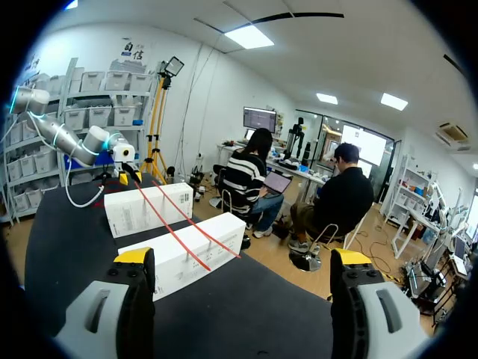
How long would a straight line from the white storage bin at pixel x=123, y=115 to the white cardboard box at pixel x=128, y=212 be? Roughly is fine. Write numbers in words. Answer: One hundred sixty-one centimetres.
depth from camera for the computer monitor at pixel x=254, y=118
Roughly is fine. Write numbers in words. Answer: Two hundred forty-five centimetres.
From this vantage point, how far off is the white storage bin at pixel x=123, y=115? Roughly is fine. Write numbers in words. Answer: One hundred twenty-six centimetres.
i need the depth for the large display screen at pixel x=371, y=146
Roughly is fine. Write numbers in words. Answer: One hundred thirty-nine centimetres.
